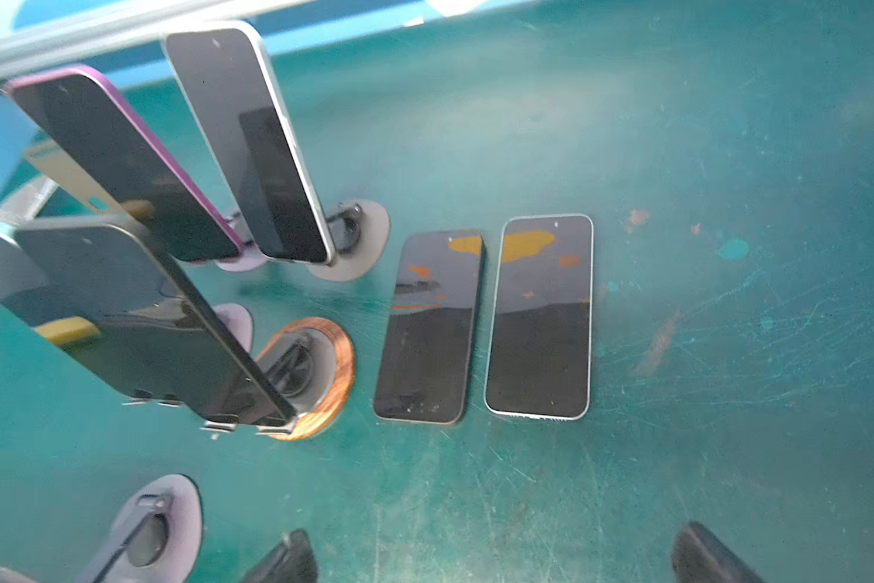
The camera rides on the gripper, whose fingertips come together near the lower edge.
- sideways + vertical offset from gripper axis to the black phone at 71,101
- left: 26.2 centimetres / up: 9.2 centimetres
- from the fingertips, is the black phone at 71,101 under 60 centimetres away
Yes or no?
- yes
